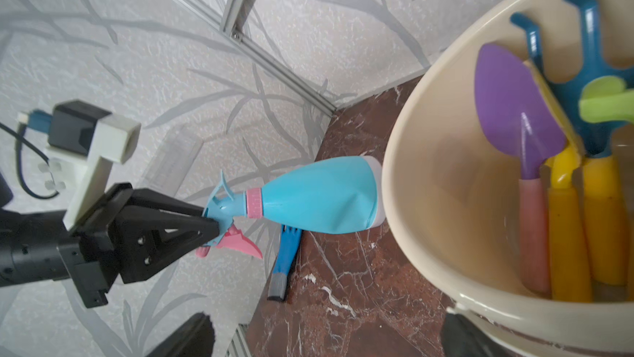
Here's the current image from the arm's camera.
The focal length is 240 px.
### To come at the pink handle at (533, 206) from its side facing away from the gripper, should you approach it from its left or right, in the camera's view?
Right.

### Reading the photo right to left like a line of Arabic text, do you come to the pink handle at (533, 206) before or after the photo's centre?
Before.

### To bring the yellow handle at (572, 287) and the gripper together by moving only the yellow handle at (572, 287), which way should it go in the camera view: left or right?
Left.

